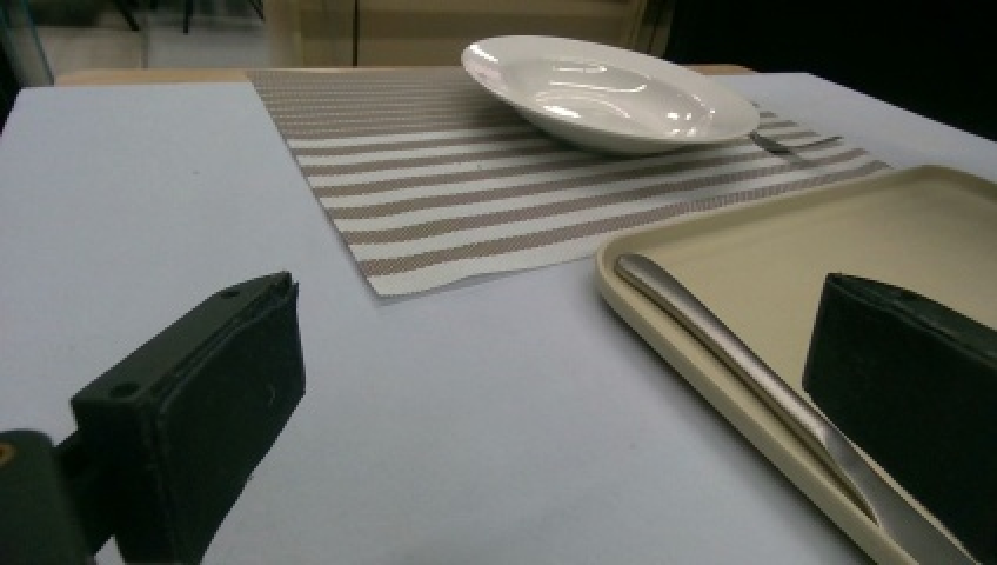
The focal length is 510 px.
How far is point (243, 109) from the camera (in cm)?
32.2
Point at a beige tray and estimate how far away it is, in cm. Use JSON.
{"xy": [899, 229], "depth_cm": 31.8}
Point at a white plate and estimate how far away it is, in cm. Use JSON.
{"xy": [607, 97], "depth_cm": 42.2}
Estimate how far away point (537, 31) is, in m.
1.69
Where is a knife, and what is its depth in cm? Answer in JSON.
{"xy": [654, 286], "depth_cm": 21.9}
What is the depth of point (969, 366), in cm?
6.6
